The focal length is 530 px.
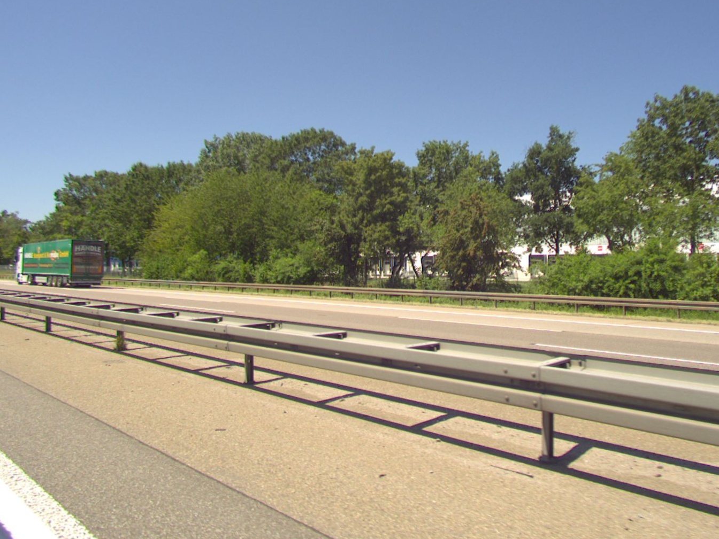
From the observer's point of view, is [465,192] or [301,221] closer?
[465,192]

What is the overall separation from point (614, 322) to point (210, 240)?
44.4 metres

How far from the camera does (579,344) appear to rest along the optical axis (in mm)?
11648

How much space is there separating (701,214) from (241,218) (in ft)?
115

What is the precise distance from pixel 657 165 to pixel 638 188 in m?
6.82

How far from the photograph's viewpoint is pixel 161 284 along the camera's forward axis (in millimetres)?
49679

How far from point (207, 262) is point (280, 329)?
46.8 m

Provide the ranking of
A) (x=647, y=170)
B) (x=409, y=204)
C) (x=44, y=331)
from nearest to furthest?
(x=44, y=331), (x=409, y=204), (x=647, y=170)

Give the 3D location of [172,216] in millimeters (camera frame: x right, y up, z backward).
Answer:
(-21106, 5932, -62460)

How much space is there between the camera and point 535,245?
3790cm

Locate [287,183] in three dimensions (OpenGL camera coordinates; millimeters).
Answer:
(-6586, 7759, -50047)

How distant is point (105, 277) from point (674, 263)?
136 ft

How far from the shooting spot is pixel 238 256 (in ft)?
160

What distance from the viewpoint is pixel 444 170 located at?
4477 cm

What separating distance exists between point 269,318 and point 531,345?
9.36 m

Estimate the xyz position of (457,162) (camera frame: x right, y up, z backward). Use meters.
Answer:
(8.20, 8.73, -43.95)

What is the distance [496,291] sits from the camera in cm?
3024

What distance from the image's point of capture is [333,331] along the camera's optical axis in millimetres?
13332

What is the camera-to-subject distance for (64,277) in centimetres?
4669

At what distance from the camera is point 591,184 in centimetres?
3964

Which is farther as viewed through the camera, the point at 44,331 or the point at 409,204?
the point at 409,204

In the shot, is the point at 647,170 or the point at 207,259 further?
the point at 207,259

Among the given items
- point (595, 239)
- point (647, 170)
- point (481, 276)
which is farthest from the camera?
point (595, 239)
